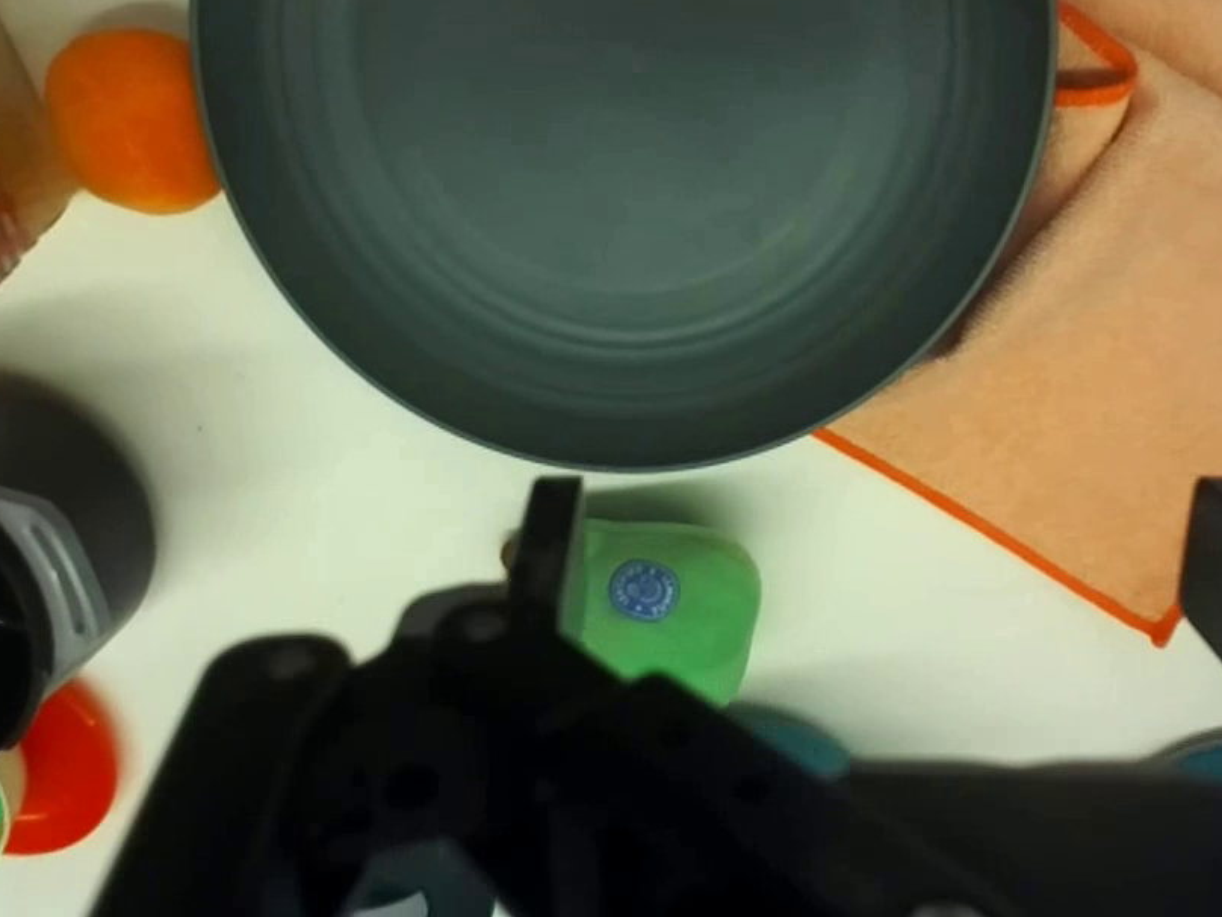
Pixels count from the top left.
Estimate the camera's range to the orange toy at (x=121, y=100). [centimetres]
The camera is 32.6 cm from the orange toy at (x=121, y=100).
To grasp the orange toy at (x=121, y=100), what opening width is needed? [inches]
Something like 1.6 in.
